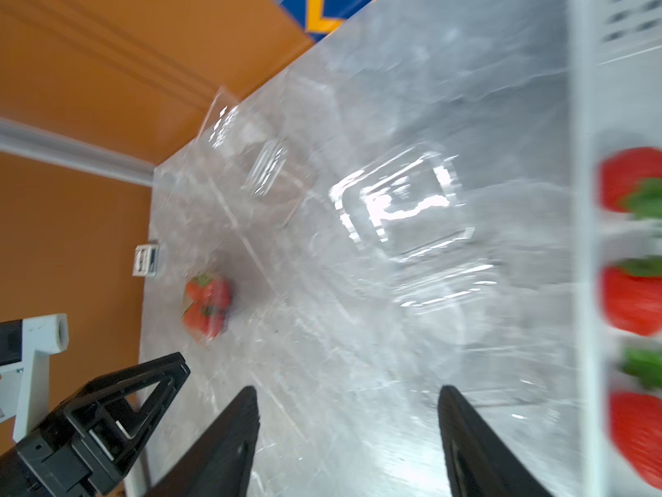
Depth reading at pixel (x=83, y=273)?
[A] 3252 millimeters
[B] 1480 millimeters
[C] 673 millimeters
C
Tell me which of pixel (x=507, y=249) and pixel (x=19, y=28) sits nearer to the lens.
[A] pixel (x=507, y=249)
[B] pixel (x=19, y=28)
A
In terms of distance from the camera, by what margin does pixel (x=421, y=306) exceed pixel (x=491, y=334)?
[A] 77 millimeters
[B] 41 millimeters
B
